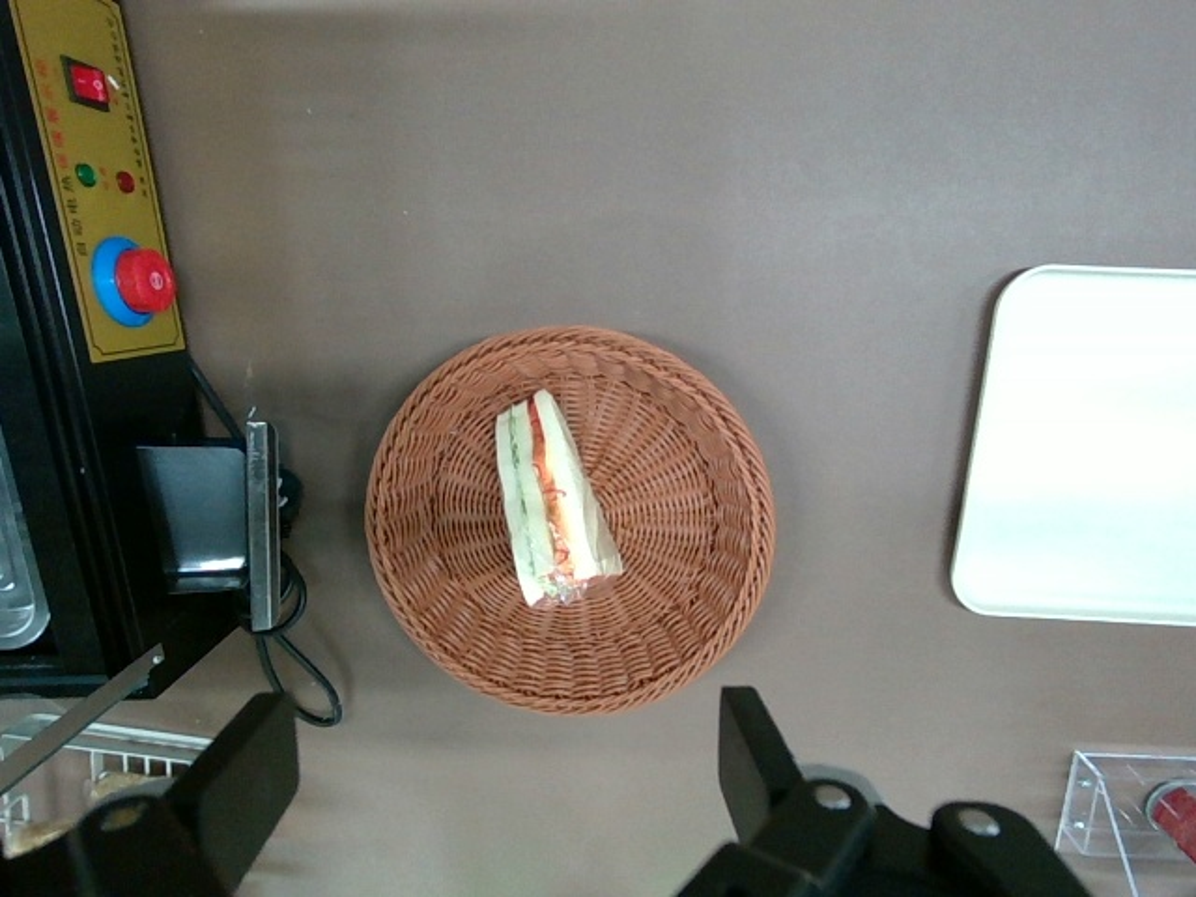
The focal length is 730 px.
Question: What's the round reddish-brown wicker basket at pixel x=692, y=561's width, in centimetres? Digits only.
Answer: 29.2

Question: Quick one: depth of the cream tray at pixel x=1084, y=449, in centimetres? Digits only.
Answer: 53.8

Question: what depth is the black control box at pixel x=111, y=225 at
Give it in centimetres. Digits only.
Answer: 46.6

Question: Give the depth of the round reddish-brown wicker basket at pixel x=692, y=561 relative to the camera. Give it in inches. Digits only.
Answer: 22.2

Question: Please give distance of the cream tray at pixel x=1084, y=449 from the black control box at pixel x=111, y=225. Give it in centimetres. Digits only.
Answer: 69.7

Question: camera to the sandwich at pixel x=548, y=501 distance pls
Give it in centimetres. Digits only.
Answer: 47.3

